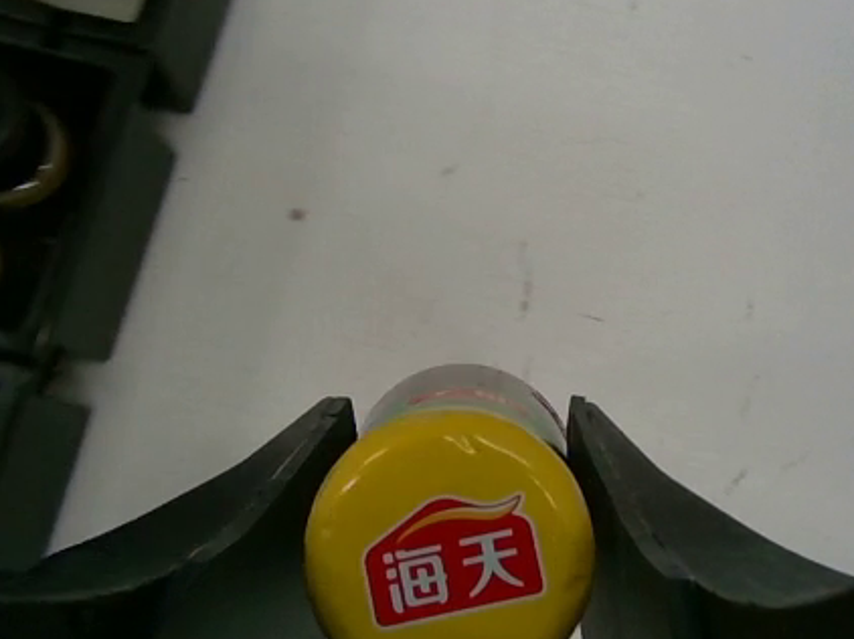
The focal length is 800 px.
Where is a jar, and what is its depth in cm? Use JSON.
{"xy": [446, 530], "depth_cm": 9.7}
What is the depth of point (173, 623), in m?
0.07
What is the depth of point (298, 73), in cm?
38.3
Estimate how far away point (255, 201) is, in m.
0.37
